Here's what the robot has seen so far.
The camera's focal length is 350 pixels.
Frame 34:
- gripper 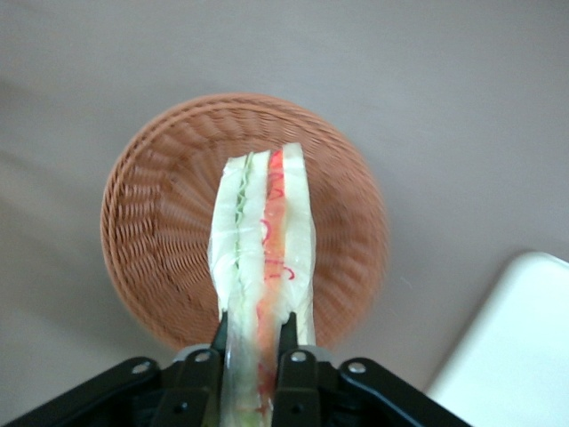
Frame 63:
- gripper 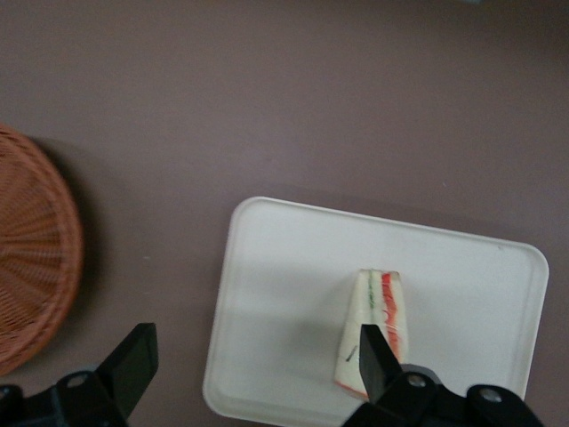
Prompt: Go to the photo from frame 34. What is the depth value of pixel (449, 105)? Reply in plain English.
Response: 14.0 in.

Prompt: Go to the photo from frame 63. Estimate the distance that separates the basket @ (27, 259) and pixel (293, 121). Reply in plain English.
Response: I'd say 13.6 in.

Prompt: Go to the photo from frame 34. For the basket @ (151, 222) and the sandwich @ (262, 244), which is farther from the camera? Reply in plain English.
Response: That would be the basket.

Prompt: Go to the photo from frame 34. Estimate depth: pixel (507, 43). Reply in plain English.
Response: It's about 13.4 in away.

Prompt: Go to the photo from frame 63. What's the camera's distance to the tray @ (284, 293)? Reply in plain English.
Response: The tray @ (284, 293) sits about 15.9 in away.

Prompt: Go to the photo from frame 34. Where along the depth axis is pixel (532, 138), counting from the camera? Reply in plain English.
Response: Around 14.1 in.

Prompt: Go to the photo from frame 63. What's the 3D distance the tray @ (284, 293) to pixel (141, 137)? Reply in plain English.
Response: 9.9 in

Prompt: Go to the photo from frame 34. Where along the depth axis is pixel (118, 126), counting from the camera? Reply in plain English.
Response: That's 15.0 in.

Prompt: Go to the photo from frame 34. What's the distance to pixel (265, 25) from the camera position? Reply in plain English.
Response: 13.8 in.

